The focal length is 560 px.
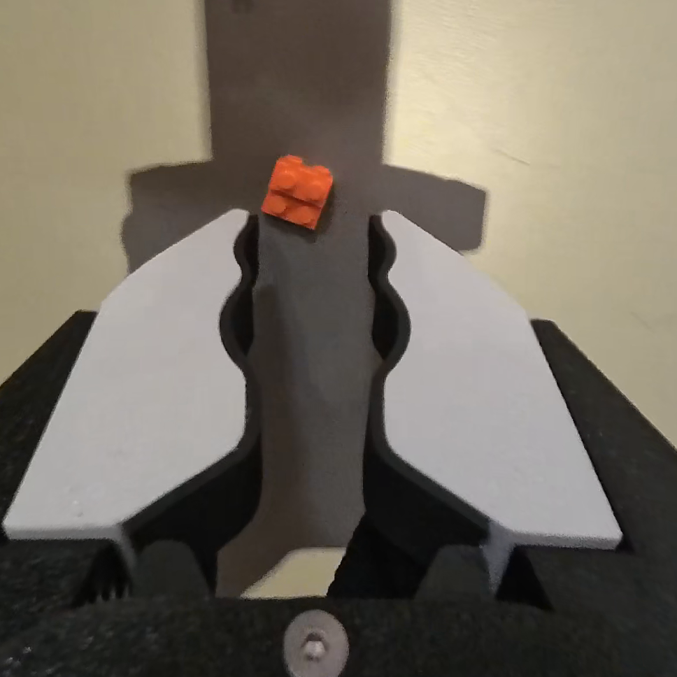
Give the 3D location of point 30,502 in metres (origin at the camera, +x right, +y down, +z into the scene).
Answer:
(-0.036, 0.018, 0.067)

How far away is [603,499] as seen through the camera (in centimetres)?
7.3

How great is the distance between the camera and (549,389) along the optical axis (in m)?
0.086

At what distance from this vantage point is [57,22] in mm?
133

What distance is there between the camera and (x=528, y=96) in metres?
0.140

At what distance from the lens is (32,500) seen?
68 mm

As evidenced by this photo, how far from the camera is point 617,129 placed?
14.3 centimetres

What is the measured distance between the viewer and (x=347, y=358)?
0.180m

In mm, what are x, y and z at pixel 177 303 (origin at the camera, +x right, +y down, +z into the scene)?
(-28, -7, 95)

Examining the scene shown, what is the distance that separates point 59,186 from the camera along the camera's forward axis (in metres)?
0.155

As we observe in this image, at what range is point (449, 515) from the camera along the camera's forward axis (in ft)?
0.234

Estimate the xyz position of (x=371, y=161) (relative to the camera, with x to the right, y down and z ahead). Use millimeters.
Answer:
(8, -50, 149)
